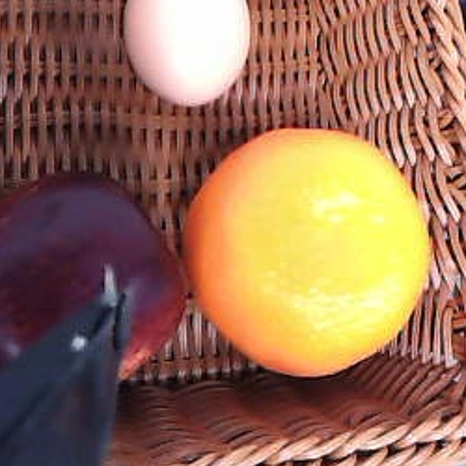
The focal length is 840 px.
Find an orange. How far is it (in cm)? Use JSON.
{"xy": [304, 235], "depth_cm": 24.8}
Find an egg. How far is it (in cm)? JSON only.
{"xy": [185, 6], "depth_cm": 28.2}
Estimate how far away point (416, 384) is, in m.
0.274
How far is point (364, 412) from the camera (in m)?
0.258
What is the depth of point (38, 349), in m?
0.106
